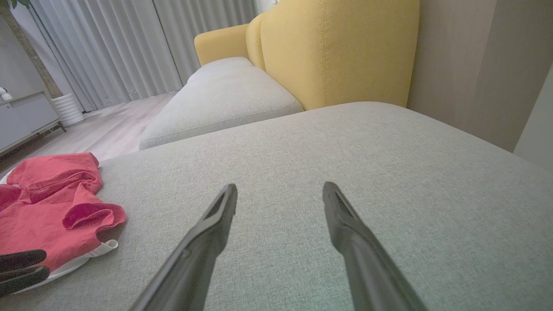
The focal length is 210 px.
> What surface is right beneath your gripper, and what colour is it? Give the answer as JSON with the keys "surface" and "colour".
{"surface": "upholstered seat", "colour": "grey"}
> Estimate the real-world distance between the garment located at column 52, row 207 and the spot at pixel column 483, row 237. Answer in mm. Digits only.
475
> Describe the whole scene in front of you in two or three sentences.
My two gripper fingers reach out over a light grey upholstered seat, with a crumpled red cloth item lying on the left and a dark finger-like shape at the left edge. Beyond it are another grey cushion and a yellow backrest. Grey curtains, a pale floor and a white plant pot are in the background.
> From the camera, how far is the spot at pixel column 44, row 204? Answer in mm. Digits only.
268
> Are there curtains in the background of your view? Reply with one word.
Yes
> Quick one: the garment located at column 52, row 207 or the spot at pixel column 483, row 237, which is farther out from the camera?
garment located at column 52, row 207
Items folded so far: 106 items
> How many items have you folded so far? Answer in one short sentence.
I have folded 106 items so far.
